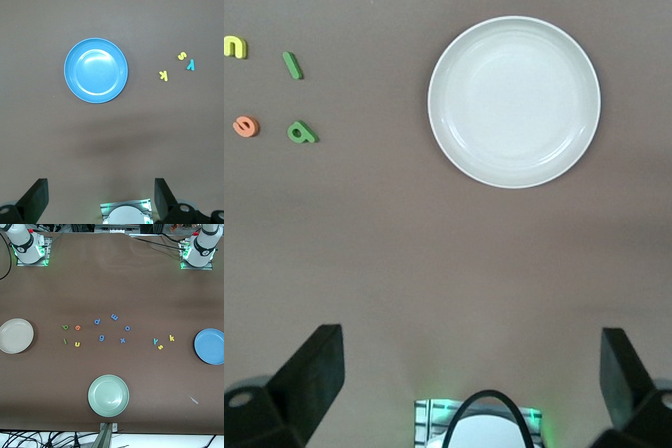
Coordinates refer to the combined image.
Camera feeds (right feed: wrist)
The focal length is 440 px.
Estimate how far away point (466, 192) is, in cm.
55.8
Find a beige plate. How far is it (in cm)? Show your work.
Location: (512, 101)
Edges: (428, 102), (600, 102)
Apparent span = 600 - 428 = 172 px
Physical span ~ 19.7 cm
Depth = focal length * physical span / apparent span = 440 * 19.7 / 172 = 50.4 cm
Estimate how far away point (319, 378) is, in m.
0.130
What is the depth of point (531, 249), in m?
0.575
